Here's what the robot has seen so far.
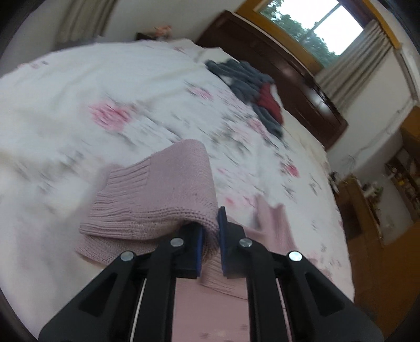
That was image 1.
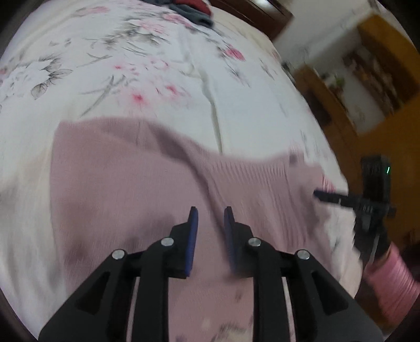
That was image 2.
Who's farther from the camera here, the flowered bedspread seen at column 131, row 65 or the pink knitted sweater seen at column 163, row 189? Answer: The flowered bedspread
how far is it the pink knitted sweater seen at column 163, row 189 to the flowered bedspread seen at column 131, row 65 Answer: About 206 millimeters
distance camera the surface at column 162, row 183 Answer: About 152 millimeters
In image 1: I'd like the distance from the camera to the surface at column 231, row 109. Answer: About 659 millimeters
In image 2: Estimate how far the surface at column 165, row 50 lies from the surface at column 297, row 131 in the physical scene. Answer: About 403 millimeters
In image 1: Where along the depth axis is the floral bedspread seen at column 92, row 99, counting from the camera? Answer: About 260 millimeters
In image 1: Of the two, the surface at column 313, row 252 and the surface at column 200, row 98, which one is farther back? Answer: The surface at column 200, row 98
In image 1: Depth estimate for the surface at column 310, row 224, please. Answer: About 495 millimeters
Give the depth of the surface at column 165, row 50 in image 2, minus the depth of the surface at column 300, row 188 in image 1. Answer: -367 millimeters
